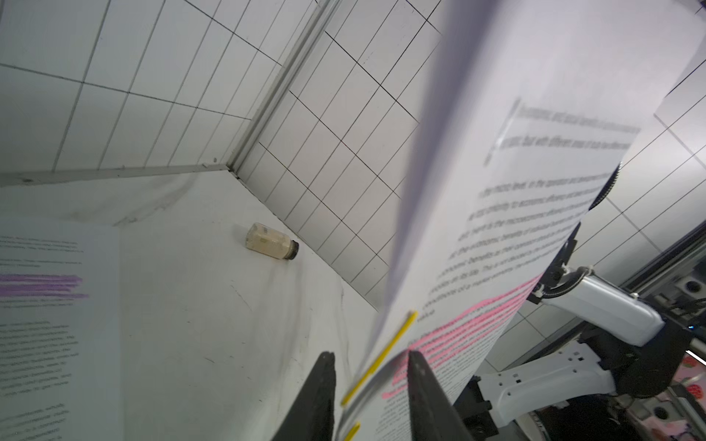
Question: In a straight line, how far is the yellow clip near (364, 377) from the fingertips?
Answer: 0.8 cm

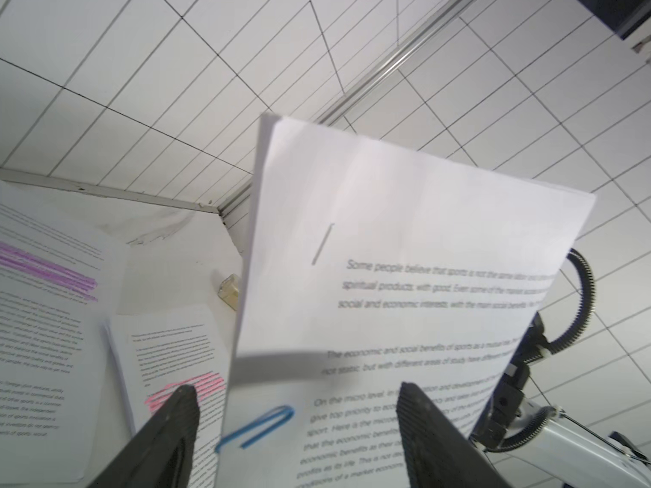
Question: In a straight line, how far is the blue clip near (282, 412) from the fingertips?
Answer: 1.0 cm

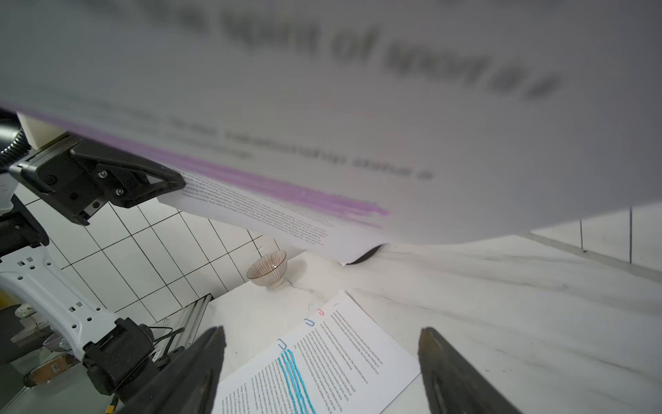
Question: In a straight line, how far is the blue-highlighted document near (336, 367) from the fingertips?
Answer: 31.0 cm

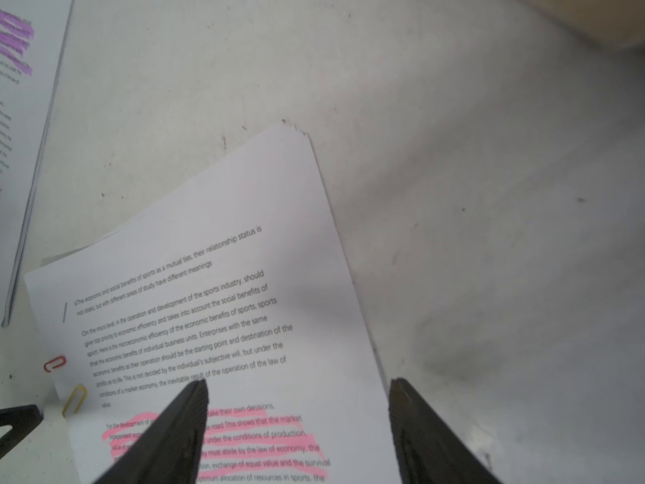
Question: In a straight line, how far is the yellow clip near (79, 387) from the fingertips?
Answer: 17.7 cm

